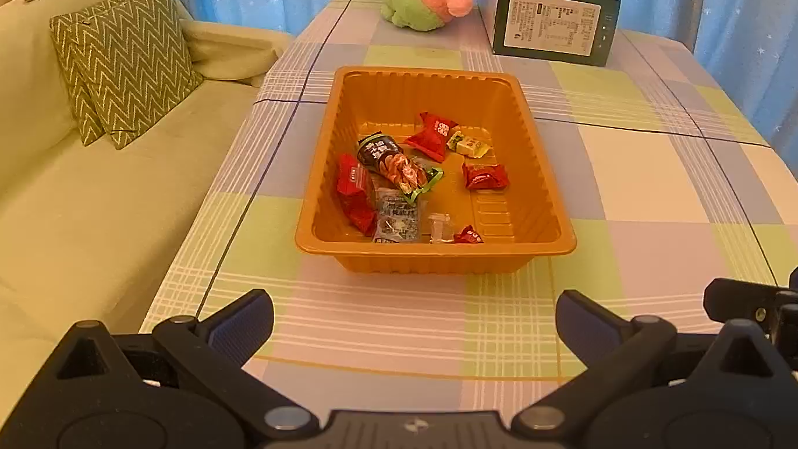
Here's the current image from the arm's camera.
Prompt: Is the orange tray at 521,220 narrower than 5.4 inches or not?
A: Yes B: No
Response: B: No

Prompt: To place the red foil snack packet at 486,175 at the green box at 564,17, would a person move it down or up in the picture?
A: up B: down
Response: A: up

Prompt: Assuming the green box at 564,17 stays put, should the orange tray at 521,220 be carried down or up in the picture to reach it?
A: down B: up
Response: B: up

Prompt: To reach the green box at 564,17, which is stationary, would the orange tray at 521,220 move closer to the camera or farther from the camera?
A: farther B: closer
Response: A: farther

